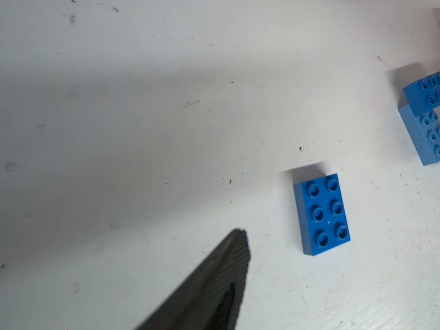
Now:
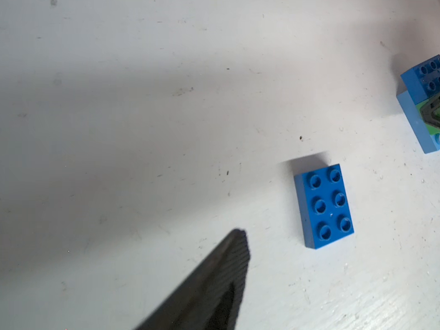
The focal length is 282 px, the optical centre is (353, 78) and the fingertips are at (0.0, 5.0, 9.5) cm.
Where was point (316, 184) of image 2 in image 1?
[314, 192]
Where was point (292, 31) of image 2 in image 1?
[293, 46]
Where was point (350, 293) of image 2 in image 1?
[346, 299]
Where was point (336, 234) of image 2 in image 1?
[333, 241]
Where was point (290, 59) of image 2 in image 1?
[291, 72]
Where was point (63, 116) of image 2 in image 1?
[78, 126]
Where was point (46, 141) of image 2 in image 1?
[62, 150]
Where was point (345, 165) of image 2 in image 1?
[342, 175]
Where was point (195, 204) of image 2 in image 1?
[199, 211]
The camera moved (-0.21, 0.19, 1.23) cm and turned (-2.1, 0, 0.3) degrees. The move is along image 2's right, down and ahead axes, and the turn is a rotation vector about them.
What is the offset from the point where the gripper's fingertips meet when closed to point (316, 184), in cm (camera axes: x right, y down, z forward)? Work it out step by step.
Match in image 1: (314, 192)
Lens distortion: small
With the camera's turn undone = (314, 192) rotated by (2.1, 0, -0.3) degrees = (315, 180)
Shift in y = 180 − 184 = -4 px, too small to triangulate
Depth by eye ≈ 20.7 cm
Right of the camera ≈ -2.8 cm
Down from the camera ≈ 7.3 cm
Offset = (right, down, depth) − fingertips = (-2.8, 7.3, 20.7) − (0.0, 5.0, 9.5) = (-2.8, 2.3, 11.2) cm
Between the fingers? no
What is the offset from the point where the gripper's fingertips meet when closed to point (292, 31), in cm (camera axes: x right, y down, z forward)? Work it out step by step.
Match in image 1: (293, 46)
Lens distortion: small
With the camera's turn undone = (293, 46) rotated by (2.1, 0, -0.3) degrees = (293, 36)
Shift in y = 36 − 31 = 5 px, too small to triangulate
Depth by eye ≈ 26.2 cm
Right of the camera ≈ -5.7 cm
Down from the camera ≈ -4.1 cm
Offset = (right, down, depth) − fingertips = (-5.7, -4.1, 26.2) − (0.0, 5.0, 9.5) = (-5.7, -9.1, 16.7) cm
Between the fingers? no
